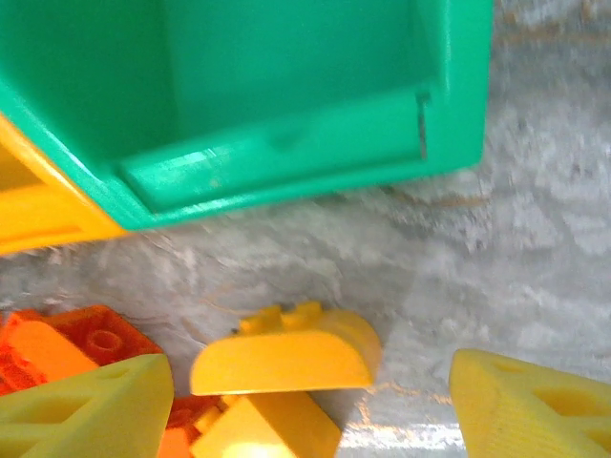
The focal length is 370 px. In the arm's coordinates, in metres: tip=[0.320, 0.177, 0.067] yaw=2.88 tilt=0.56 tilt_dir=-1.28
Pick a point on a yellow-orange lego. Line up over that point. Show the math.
Yellow-orange lego: pixel (308, 348)
Where the gripper would land: (333, 345)
Offset right in the image ≈ -0.009 m
Offset up in the image ≈ -0.002 m
Image right, in the arm's axes = (cos(yaw), sin(yaw)) = (cos(2.88), sin(2.88)) = (-0.966, 0.259)
Image up, in the arm's axes = (-sin(yaw), cos(yaw)) = (-0.259, -0.966)
Move = offset right × image right + offset up × image up = -0.009 × (-0.966, 0.259) + (-0.002) × (-0.259, -0.966) = (0.009, 0.000) m
Target = tip + move = (0.320, 0.177) + (0.009, 0.000) = (0.329, 0.177) m
Length of the move = √(0.009² + 0.000²) = 0.009 m
Lined up before moving (within 0.02 m)? 0.009 < 0.02, so yes
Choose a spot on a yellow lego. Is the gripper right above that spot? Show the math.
Yellow lego: pixel (274, 425)
Where the gripper would land: (333, 345)
Offset right in the image ≈ -0.021 m
Offset up in the image ≈ -0.028 m
Image right, in the arm's axes = (cos(yaw), sin(yaw)) = (cos(2.88), sin(2.88)) = (-0.966, 0.259)
Image up, in the arm's axes = (-sin(yaw), cos(yaw)) = (-0.259, -0.966)
Move = offset right × image right + offset up × image up = -0.021 × (-0.966, 0.259) + (-0.028) × (-0.259, -0.966) = (0.028, 0.022) m
Target = tip + move = (0.320, 0.177) + (0.028, 0.022) = (0.348, 0.199) m
Length of the move = √(0.028² + 0.022²) = 0.036 m
Lined up (within 0.02 m)? 0.036 ≥ 0.02, so no
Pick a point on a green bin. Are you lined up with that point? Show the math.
Green bin: pixel (183, 110)
Where the gripper would land: (333, 345)
Offset right in the image ≈ -0.071 m
Offset up in the image ≈ 0.090 m
Image right, in the arm's axes = (cos(yaw), sin(yaw)) = (cos(2.88), sin(2.88)) = (-0.966, 0.259)
Image up, in the arm's axes = (-sin(yaw), cos(yaw)) = (-0.259, -0.966)
Move = offset right × image right + offset up × image up = -0.071 × (-0.966, 0.259) + 0.090 × (-0.259, -0.966) = (0.045, -0.105) m
Target = tip + move = (0.320, 0.177) + (0.045, -0.105) = (0.365, 0.072) m
Length of the move = √(0.045² + (-0.105)²) = 0.114 m
Lined up (within 0.02 m)? 0.114 ≥ 0.02, so no
